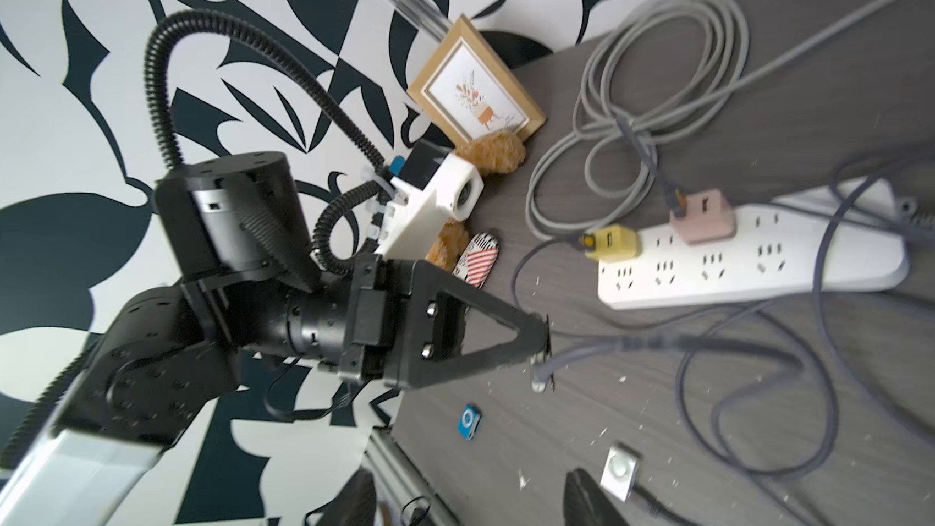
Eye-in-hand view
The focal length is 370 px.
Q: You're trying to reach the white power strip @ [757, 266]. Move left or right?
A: Right
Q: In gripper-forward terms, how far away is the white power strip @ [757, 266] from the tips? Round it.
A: 22 centimetres
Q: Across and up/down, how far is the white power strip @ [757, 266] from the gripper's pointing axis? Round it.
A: Right 24 centimetres / down 4 centimetres
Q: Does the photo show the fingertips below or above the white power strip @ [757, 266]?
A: Below
